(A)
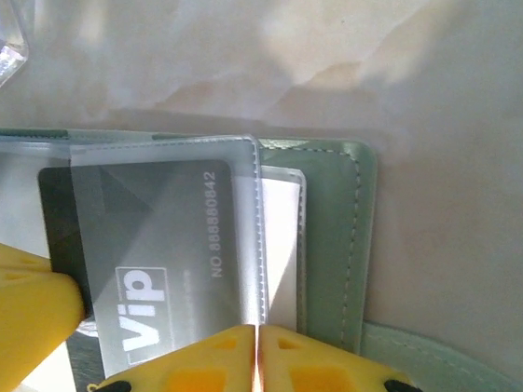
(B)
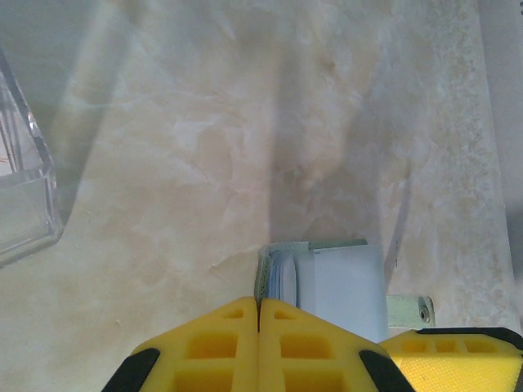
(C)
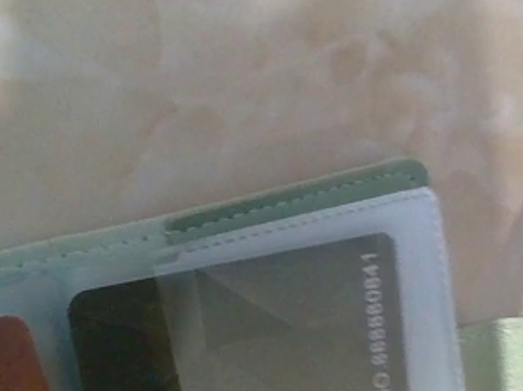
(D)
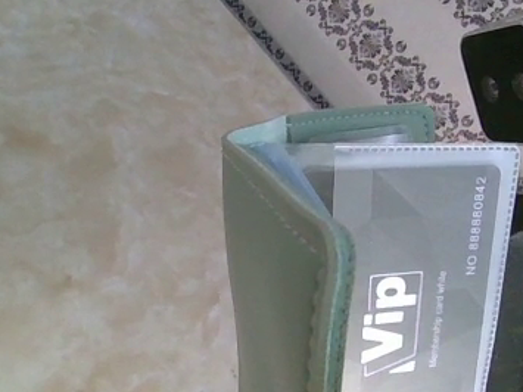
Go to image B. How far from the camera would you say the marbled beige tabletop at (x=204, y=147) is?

Approximately 14.9 cm.

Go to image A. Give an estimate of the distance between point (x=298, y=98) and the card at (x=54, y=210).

Just about 7.2 cm.

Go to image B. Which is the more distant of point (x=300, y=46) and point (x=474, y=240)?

That's point (x=474, y=240).

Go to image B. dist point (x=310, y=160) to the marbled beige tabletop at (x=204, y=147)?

7.3 cm

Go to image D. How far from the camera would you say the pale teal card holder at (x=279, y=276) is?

Estimated at 8.8 cm.

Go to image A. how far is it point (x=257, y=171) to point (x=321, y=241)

Close to 2.2 cm.

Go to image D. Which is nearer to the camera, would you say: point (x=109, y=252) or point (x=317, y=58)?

Should be point (x=109, y=252).

